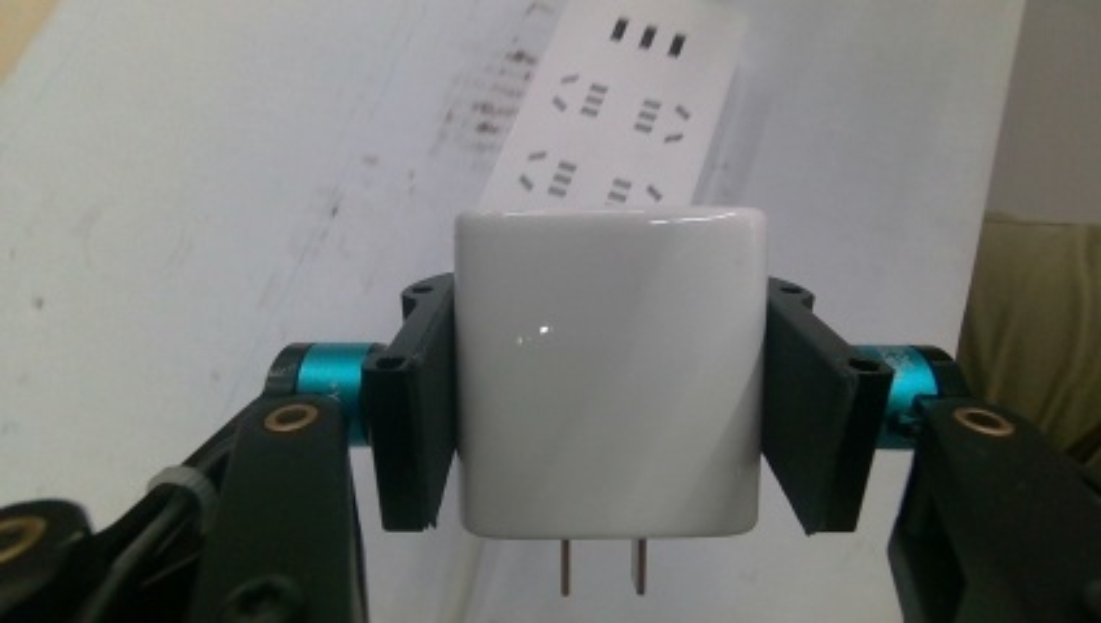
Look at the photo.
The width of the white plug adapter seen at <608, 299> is 5 cm.
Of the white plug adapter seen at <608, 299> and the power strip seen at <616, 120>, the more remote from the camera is the power strip.
